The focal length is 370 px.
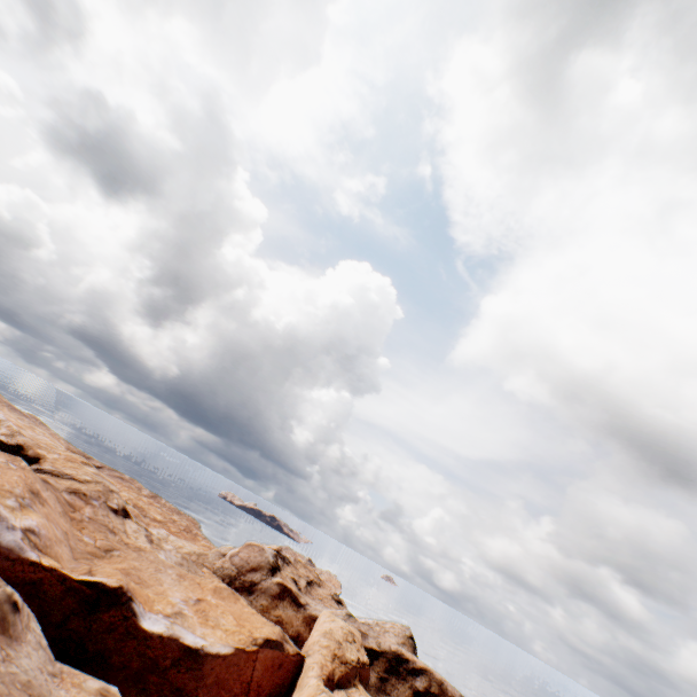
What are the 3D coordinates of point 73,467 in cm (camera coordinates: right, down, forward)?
(-2420, 1044, 3187)

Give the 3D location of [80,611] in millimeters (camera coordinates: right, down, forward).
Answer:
(-13735, 13458, 18618)

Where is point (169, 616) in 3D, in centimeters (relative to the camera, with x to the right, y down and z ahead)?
(-1074, 1594, 2177)

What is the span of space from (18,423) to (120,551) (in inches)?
956

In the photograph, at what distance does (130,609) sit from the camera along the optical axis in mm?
19364

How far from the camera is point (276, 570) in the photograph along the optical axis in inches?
1692

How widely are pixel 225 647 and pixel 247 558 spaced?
23.8 metres

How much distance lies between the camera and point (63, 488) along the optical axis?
87.5ft

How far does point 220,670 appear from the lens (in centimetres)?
2103

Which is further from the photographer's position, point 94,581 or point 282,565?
point 282,565

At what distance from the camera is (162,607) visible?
2237 centimetres

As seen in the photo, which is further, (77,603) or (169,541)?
(169,541)

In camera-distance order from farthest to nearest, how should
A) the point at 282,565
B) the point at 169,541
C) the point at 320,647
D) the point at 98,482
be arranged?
the point at 282,565 > the point at 169,541 > the point at 98,482 > the point at 320,647

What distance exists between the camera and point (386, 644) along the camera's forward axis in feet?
124

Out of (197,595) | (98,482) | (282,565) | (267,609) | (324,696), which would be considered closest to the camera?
(324,696)

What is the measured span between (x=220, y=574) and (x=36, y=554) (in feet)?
95.3

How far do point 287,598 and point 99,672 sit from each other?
24139 millimetres

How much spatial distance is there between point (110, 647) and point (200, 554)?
90.9 feet

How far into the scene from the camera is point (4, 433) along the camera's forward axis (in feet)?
98.9

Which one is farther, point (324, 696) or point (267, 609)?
point (267, 609)

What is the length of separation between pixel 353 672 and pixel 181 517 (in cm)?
3557

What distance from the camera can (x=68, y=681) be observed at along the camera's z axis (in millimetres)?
13466

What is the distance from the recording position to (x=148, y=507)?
164 feet
